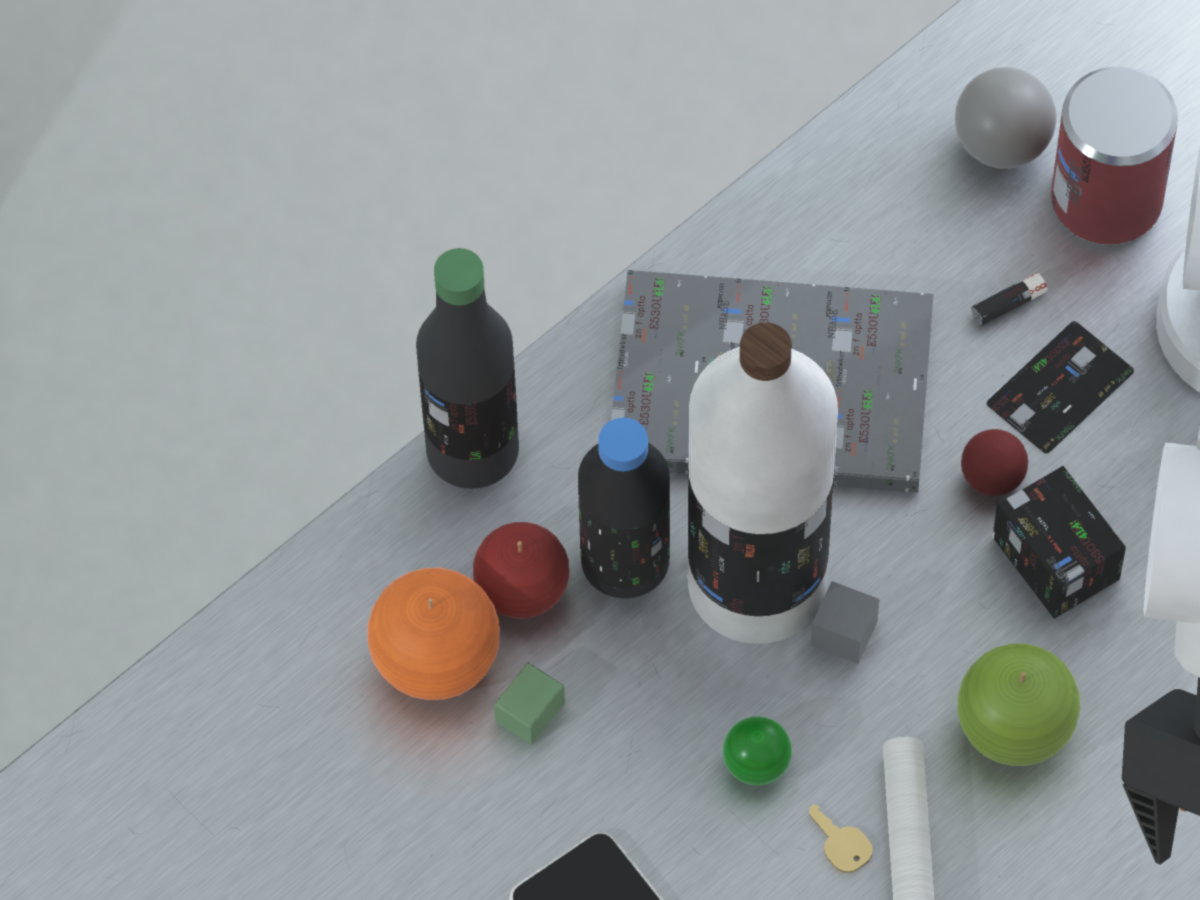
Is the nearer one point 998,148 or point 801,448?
point 801,448

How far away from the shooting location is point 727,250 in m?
3.192

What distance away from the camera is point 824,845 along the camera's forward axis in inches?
117.84

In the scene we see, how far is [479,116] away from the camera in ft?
14.238

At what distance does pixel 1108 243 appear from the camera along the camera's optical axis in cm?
318.4

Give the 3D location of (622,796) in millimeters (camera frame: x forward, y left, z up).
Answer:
(3014, -14, -215)

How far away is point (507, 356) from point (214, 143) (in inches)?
54.36

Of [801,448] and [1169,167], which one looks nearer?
[801,448]

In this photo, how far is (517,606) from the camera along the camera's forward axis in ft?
9.957

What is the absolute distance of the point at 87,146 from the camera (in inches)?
170.50

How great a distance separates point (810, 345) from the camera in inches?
123.60

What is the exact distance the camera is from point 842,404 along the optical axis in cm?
311.9

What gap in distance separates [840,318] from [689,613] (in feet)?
0.743

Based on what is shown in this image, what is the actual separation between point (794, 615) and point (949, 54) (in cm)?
44.4

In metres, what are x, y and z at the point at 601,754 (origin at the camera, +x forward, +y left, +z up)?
(3.027, -0.001, -0.189)

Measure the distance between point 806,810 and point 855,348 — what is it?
318 mm
